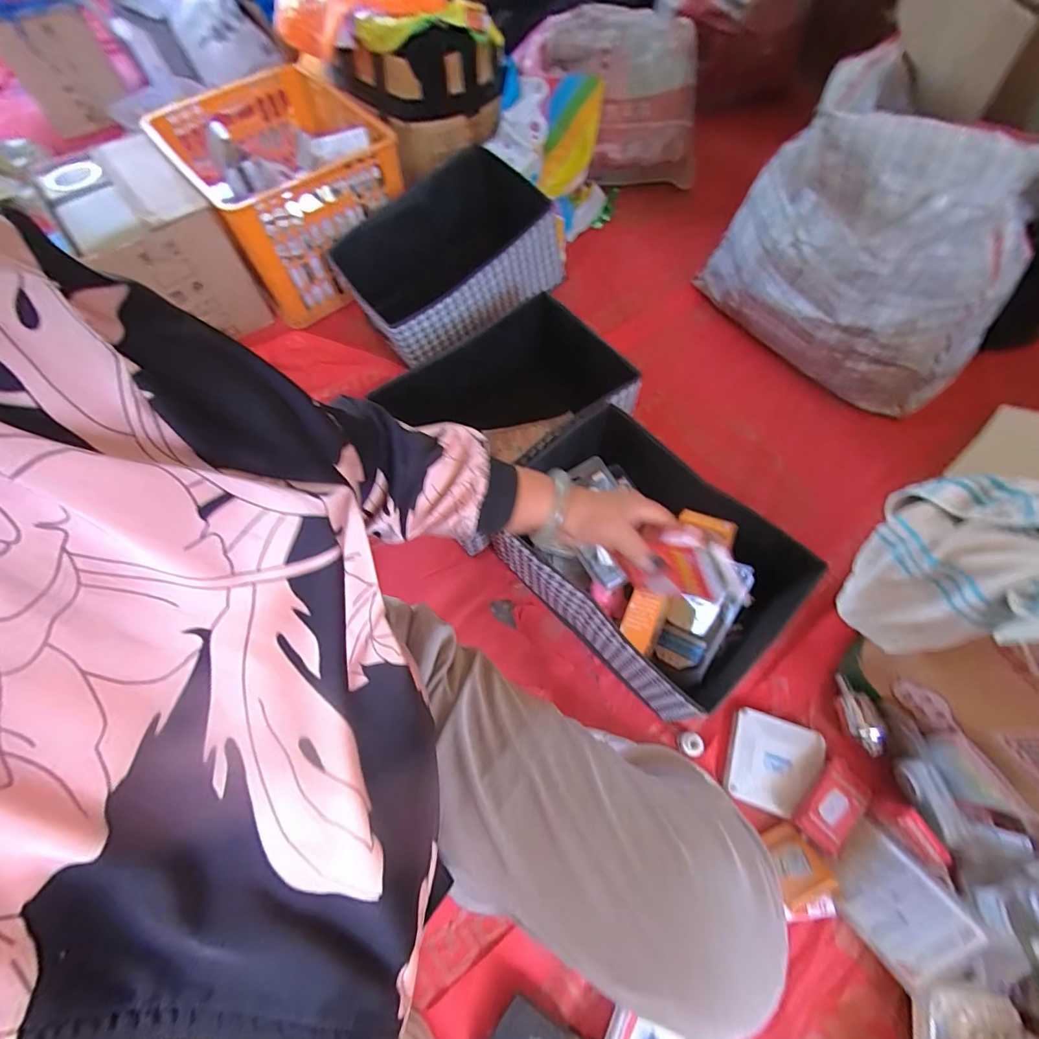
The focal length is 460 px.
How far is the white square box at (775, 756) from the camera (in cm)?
68.3
